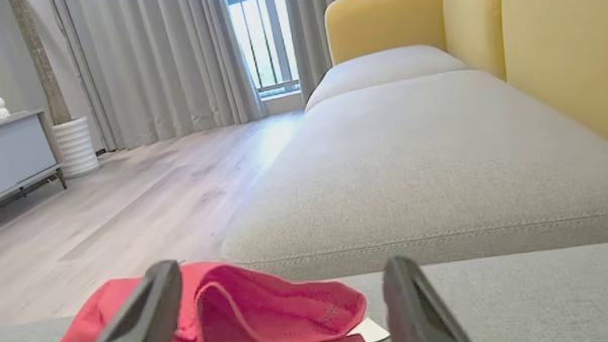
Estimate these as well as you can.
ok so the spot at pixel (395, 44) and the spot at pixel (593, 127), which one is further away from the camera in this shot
The spot at pixel (395, 44)
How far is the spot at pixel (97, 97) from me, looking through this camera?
~3.93 m
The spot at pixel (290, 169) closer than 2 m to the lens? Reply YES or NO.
YES
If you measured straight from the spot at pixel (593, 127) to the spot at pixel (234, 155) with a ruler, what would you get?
~2.15 m
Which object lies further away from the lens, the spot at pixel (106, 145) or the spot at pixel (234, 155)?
The spot at pixel (106, 145)
